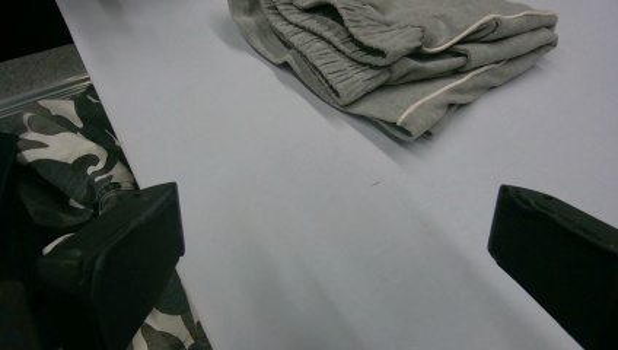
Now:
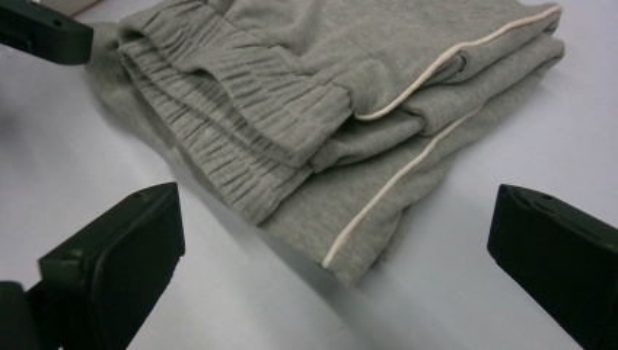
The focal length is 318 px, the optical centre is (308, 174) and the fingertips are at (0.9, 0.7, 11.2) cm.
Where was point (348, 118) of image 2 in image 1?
[419, 46]
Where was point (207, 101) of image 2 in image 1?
[321, 25]
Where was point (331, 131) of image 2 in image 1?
[410, 48]
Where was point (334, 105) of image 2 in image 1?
[413, 34]
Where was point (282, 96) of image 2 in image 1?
[374, 29]
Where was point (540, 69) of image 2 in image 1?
[541, 49]
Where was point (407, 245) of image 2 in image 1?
[447, 133]
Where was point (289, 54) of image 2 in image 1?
[376, 11]
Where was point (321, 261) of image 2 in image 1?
[396, 121]
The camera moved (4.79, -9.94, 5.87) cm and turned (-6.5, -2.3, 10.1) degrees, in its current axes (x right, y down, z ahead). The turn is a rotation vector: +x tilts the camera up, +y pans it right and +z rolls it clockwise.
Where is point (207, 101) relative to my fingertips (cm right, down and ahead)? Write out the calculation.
Match in image 1: (321, 25)
Lens distortion: small
Corrected for the turn = (321, 25) rotated by (6.5, 2.3, -10.1) degrees = (304, -23)
Parallax in y = -23 - 101 = -124 px
Pixels from centre = -23 - 174 = -197 px
Depth = (focal length × move down - pixels from centre × move ahead) / parallax = (318 × (-9.94) - (-197) × 5.87) / (-124) = (-3160.92 - (-1156.39)) / (-124) = -2004.53 / (-124) = 16.2 cm
Right of the camera = (x - centre x) × depth / focal length = (207 - 308) × 16.2 / 318 = -5.1 cm
Down from the camera = (y - centre y) × depth / focal length = (101 - 174) × 16.2 / 318 = -3.7 cm
Offset = (right, down, depth) - fingertips = (-5.1, -3.7, 16.2) - (0.9, 0.7, 11.2) = (-6.0, -4.4, 5.0) cm
If I closed now, would that point be between the fingertips? no
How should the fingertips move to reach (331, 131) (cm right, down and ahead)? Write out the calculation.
Match in image 1: (410, 48)
Lens distortion: small
Corrected for the turn = (410, 48) rotated by (6.5, 2.3, -10.1) degrees = (402, -16)
Parallax in y = -16 - 131 = -147 px
Pixels from centre = -16 - 174 = -190 px
Depth = (focal length × move down - pixels from centre × move ahead) / parallax = (318 × (-9.94) - (-190) × 5.87) / (-147) = (-3160.92 - (-1115.3)) / (-147) = -2045.62 / (-147) = 13.9 cm
Right of the camera = (x - centre x) × depth / focal length = (331 - 308) × 13.9 / 318 = 1.0 cm
Down from the camera = (y - centre y) × depth / focal length = (131 - 174) × 13.9 / 318 = -1.9 cm
Offset = (right, down, depth) - fingertips = (1.0, -1.9, 13.9) - (0.9, 0.7, 11.2) = (0.1, -2.6, 2.7) cm
If I closed now, would that point be between the fingertips? no
